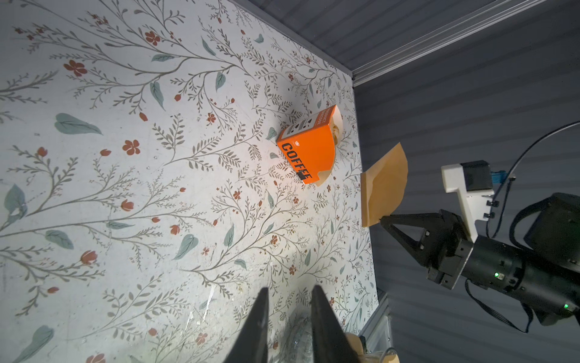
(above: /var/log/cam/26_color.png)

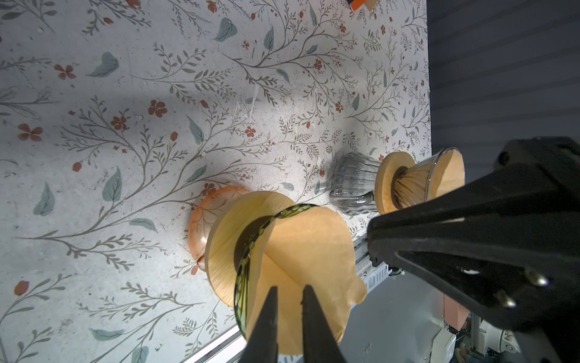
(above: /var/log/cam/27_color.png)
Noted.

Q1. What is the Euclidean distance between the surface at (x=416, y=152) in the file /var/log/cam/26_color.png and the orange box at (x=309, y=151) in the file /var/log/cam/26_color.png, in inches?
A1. 17.4 in

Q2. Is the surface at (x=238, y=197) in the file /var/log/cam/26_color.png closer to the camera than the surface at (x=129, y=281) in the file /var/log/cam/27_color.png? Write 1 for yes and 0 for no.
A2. 0

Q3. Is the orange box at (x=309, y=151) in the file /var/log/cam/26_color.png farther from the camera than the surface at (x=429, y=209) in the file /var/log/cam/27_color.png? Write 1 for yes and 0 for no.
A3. 1

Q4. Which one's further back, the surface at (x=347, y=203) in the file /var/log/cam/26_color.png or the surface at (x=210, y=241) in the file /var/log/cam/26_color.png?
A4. the surface at (x=347, y=203) in the file /var/log/cam/26_color.png

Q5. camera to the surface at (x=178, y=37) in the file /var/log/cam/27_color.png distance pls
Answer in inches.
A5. 8.6 in

